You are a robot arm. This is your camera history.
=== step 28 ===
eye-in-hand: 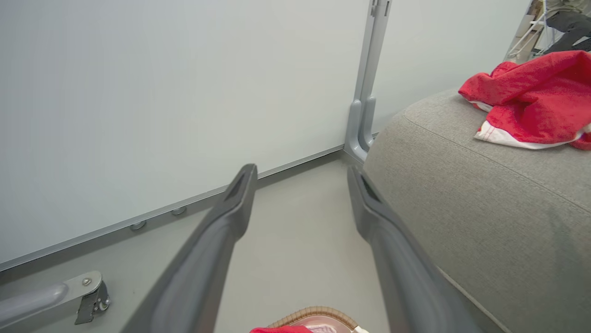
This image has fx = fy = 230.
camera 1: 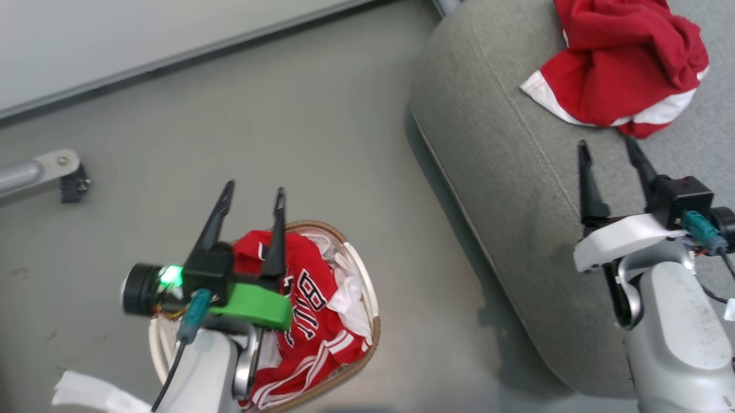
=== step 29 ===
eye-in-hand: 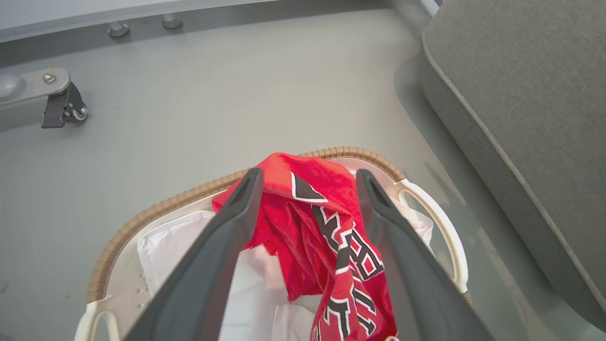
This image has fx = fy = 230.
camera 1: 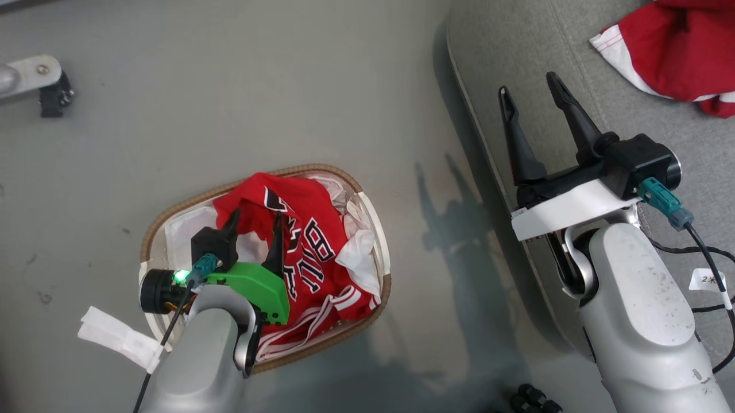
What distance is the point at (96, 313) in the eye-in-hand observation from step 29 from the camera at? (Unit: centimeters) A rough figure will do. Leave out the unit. 16
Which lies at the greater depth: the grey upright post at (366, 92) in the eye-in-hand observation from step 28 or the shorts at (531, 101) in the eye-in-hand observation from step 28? grey upright post
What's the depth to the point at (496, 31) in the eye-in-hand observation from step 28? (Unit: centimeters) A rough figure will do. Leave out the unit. 93
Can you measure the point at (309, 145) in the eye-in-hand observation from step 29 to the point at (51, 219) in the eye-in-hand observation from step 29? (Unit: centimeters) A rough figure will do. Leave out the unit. 40
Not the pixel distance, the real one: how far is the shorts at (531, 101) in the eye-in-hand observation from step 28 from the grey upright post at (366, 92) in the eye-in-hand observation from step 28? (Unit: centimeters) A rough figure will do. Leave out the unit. 44
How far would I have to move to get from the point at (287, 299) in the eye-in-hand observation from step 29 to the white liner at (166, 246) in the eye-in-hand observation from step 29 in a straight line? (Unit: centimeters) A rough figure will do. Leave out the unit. 15
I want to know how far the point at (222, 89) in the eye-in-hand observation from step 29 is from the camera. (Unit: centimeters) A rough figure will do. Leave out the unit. 43
